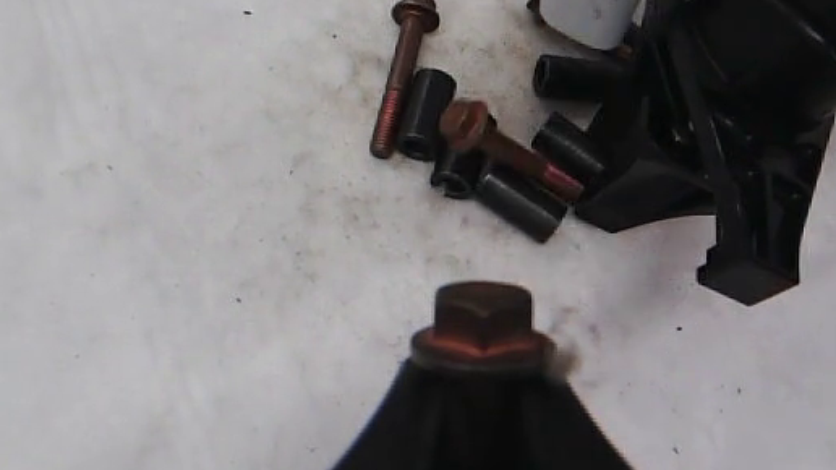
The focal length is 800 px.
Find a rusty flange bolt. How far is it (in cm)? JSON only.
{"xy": [493, 321], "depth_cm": 10.6}
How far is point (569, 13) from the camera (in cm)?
22.4
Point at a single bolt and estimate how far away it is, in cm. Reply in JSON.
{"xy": [405, 70], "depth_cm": 32.3}
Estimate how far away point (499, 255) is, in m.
0.307
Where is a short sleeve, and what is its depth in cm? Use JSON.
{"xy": [425, 114], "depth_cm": 30.9}
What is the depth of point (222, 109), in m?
0.302
